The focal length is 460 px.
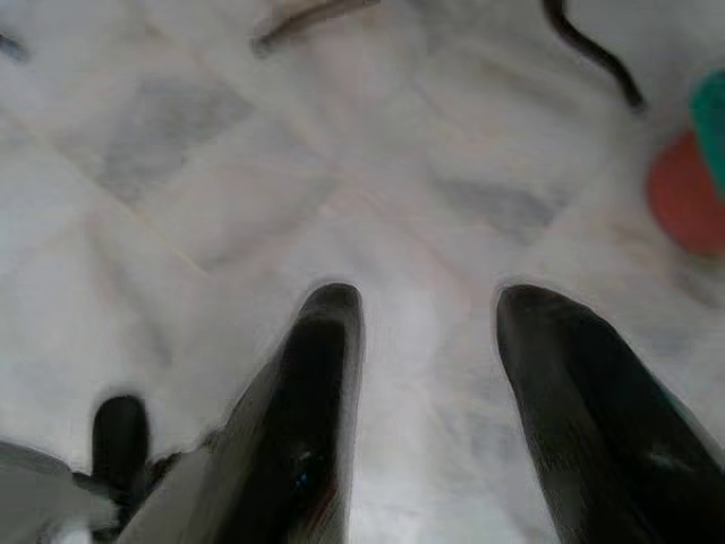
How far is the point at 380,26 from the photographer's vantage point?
806 mm

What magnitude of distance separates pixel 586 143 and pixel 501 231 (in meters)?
0.26

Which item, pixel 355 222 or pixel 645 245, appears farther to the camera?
pixel 645 245

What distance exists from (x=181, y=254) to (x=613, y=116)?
76.9cm

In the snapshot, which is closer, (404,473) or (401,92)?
(404,473)

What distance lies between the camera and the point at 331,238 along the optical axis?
2.179 feet

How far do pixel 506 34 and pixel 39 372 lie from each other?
0.92m

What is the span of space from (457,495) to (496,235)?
37.8 cm

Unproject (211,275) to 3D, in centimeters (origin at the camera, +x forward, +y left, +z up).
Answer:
(64.5, 21.5, -1.3)

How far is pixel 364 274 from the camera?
25.64 inches

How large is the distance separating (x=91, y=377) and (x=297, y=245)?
1.078ft

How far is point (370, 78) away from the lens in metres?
0.78

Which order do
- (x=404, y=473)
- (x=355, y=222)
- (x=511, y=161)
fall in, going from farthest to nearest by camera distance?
(x=511, y=161) → (x=355, y=222) → (x=404, y=473)

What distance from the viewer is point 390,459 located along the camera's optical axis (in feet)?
1.96

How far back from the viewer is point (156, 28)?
0.78 metres

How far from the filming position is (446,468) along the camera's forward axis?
1.963 feet

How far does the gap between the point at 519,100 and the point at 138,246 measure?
0.67 metres

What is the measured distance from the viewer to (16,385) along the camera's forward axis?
1.964 feet

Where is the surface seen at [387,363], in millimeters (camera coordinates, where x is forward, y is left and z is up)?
(624, -34, -132)

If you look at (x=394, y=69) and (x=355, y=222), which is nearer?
(x=355, y=222)

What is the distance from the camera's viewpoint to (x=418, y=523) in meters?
0.58

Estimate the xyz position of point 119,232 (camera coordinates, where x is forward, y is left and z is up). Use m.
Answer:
(0.654, 0.352, 0.049)

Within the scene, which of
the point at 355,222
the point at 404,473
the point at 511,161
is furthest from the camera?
the point at 511,161
